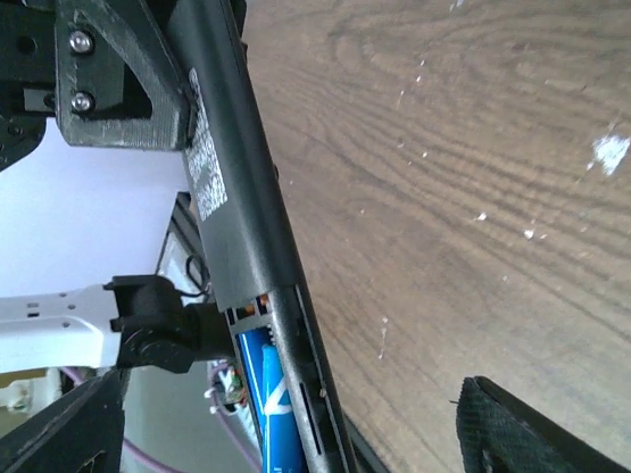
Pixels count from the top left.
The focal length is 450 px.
Prompt: I want to know how far the remote control at (229, 164) is from the camera.
Response: The depth at the remote control at (229, 164) is 0.116 m.

Prompt: Camera distance of the battery at (282, 448)?
Response: The distance between the lens and the battery at (282, 448) is 0.106 m.

Prompt: Compute the depth of the surface at (512, 160) in camera coordinates.
Response: The distance from the camera to the surface at (512, 160) is 0.279 m.

Prompt: The surface at (420, 285): how much farther than the surface at (301, 280)?
Response: The surface at (420, 285) is farther from the camera than the surface at (301, 280) by 0.213 m.

Prompt: Guess how far the surface at (507, 208) is from the lens.
Response: The surface at (507, 208) appears at a camera distance of 0.279 m.

